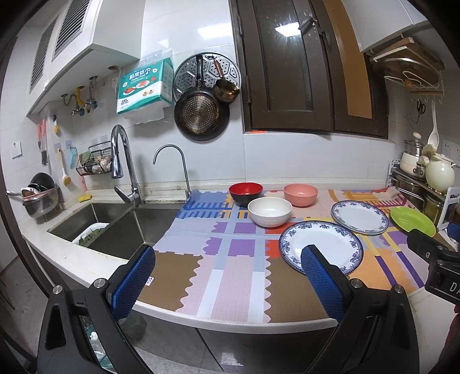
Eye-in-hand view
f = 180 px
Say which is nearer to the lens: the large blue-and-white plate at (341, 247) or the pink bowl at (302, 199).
The large blue-and-white plate
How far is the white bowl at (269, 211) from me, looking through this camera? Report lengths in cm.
Around 51.9 cm
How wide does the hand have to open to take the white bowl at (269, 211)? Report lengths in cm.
Around 11.8 cm
